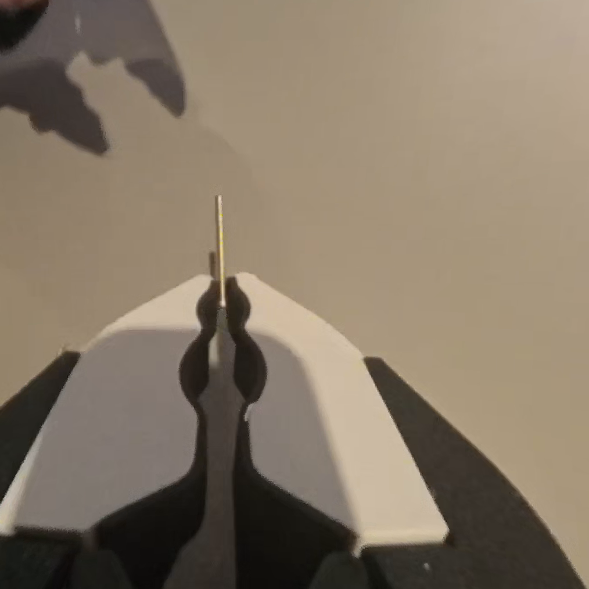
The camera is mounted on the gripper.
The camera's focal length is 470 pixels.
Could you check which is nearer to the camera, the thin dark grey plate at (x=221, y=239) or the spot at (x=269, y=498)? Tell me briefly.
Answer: That's the spot at (x=269, y=498).
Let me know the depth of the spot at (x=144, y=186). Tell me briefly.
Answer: Approximately 21.6 cm.
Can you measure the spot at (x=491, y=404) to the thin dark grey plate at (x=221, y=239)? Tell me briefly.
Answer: It's about 12.1 cm.
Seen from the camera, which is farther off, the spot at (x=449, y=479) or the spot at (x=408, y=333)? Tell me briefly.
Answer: I'd go with the spot at (x=408, y=333).
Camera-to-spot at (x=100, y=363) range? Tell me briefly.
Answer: 8.6 cm from the camera.
